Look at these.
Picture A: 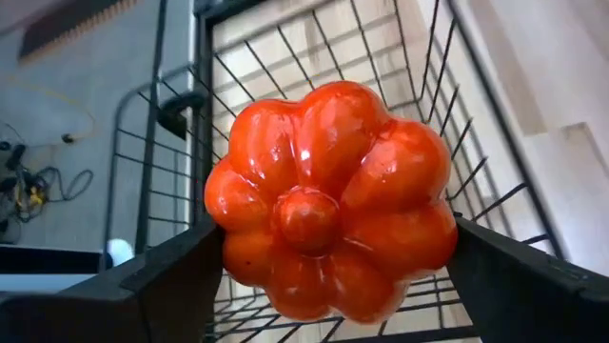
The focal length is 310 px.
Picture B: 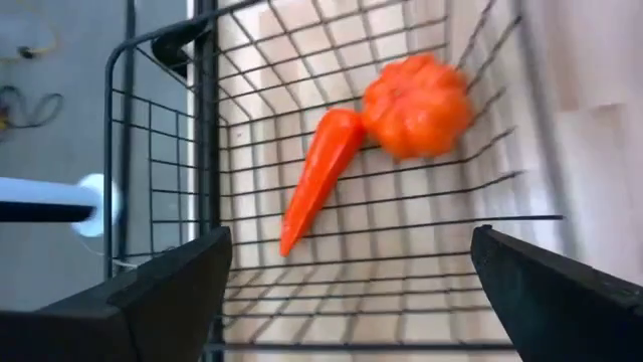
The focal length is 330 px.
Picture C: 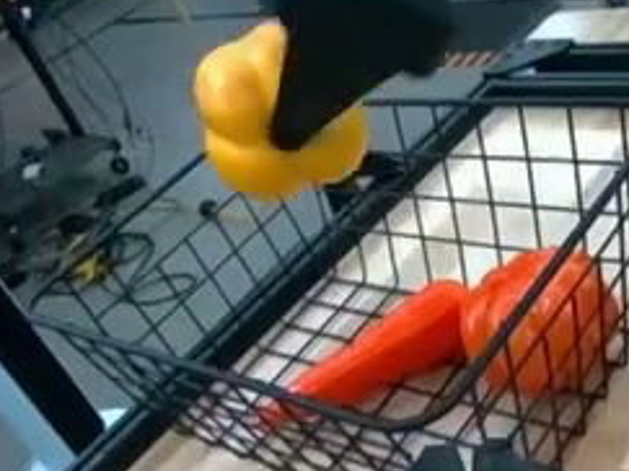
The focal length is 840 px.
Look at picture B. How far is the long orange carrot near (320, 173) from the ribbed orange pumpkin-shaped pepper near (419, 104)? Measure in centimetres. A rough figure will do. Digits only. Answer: 10
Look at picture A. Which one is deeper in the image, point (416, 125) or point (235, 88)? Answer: point (235, 88)
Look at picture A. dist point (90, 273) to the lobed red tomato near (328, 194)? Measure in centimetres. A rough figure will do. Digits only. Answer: 177
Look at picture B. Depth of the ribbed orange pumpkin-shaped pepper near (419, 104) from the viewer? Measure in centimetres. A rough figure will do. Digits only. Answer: 24
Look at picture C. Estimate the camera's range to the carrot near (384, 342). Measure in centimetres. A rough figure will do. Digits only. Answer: 47
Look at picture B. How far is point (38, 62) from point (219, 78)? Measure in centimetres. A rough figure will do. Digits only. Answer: 227
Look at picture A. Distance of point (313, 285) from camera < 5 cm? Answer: no
